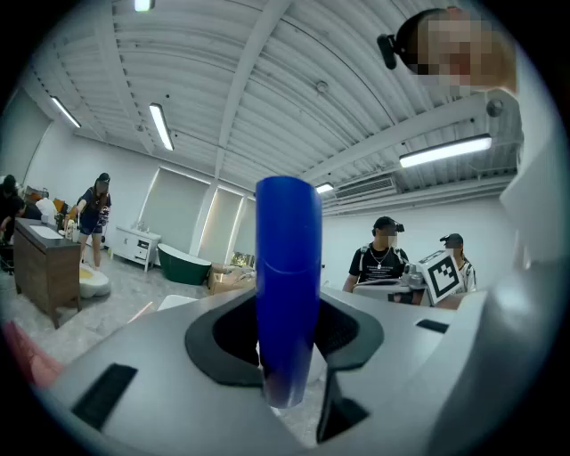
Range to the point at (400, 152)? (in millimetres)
About 1563 millimetres.
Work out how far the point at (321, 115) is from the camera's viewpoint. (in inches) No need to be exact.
About 56 inches.
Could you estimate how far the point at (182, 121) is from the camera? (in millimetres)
About 1698 millimetres.
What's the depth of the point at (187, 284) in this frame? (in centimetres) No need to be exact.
About 257 centimetres.
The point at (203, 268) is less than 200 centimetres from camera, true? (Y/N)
N.
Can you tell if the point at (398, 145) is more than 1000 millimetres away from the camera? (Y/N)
Y.
